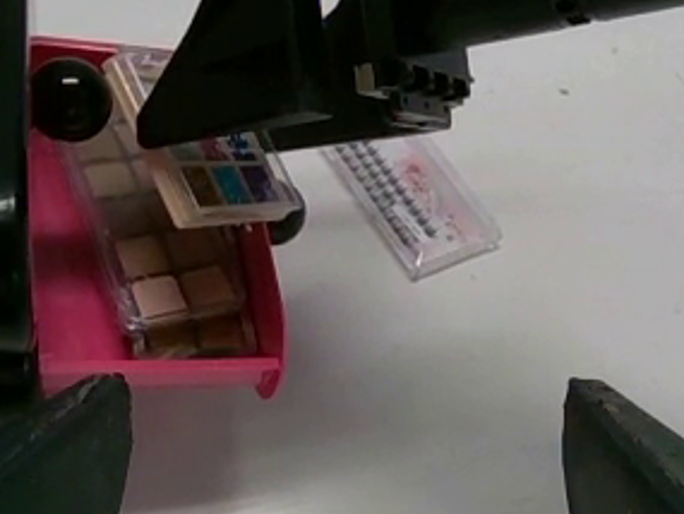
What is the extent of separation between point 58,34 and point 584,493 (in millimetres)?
519

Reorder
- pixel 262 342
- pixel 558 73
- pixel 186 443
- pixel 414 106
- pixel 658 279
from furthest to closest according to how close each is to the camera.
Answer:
pixel 558 73
pixel 658 279
pixel 186 443
pixel 262 342
pixel 414 106

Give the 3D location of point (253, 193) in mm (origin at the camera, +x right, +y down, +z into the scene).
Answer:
(-34, -25, 372)

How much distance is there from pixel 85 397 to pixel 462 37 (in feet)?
0.69

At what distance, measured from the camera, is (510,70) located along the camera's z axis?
653mm

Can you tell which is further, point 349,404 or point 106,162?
point 349,404

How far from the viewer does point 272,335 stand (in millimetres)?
377

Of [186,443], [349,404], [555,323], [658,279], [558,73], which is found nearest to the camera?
[186,443]

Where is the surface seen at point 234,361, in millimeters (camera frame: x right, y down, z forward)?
(-41, 40, 359)

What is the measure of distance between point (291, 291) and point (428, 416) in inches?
3.86

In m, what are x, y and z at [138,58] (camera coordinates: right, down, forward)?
(-0.078, -0.075, 0.366)

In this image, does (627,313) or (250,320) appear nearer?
(250,320)

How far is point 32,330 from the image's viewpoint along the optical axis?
11.69 inches

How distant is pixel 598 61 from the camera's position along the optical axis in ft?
2.23

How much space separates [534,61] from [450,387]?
0.924ft

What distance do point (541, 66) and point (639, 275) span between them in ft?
0.58

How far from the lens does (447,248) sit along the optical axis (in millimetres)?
545

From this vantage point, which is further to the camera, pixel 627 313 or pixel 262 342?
pixel 627 313

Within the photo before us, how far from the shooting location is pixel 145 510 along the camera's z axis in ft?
1.37

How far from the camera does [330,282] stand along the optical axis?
0.51m

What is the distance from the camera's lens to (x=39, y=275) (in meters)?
0.39

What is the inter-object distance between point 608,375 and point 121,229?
27.9cm

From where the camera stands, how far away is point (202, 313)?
1.262ft
